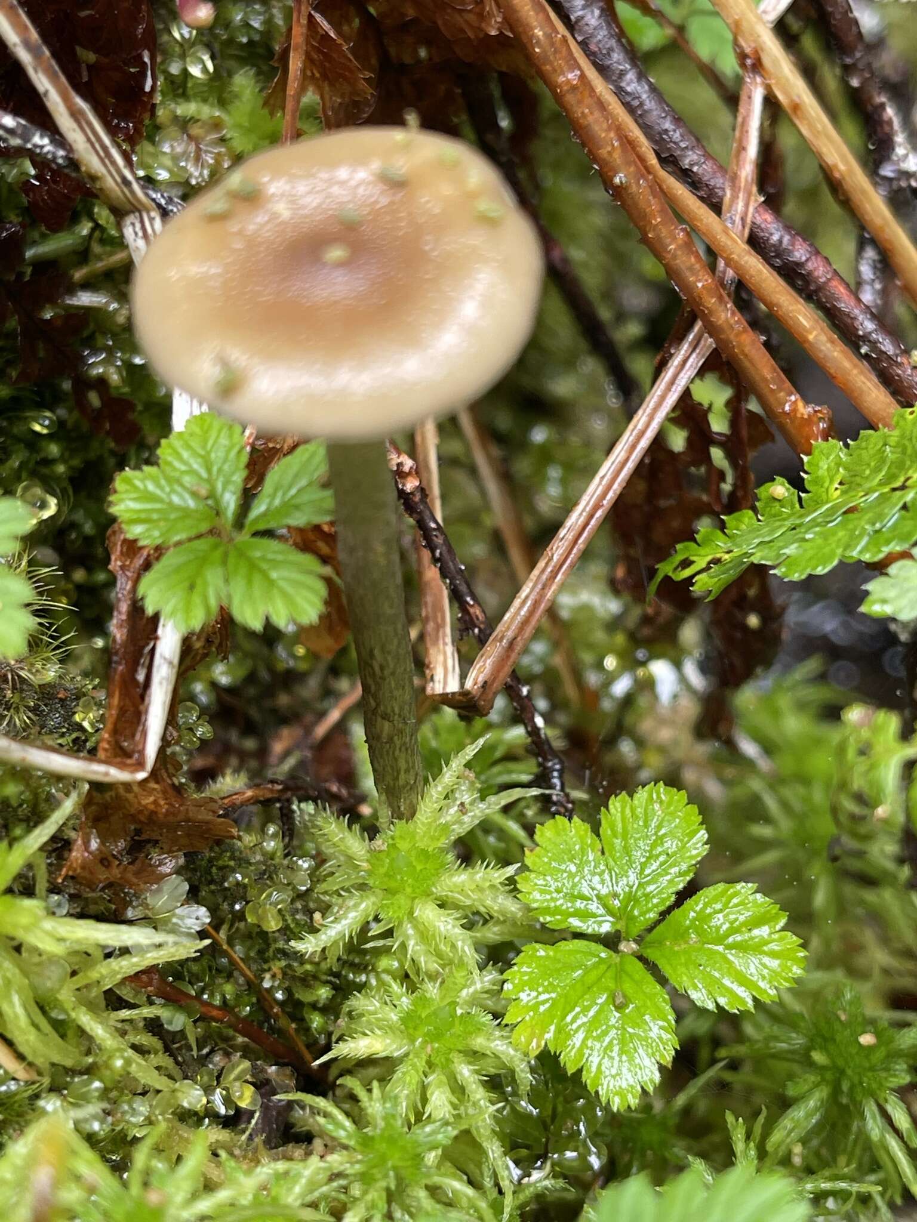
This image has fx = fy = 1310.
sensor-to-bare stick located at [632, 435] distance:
0.14 m
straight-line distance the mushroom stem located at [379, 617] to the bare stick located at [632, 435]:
0.04 m
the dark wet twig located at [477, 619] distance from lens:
0.13 m
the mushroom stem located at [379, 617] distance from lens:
0.12 m
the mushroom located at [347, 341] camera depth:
0.09 m
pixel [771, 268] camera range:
0.13 m
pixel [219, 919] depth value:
0.13 m
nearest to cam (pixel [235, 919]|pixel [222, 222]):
pixel [222, 222]
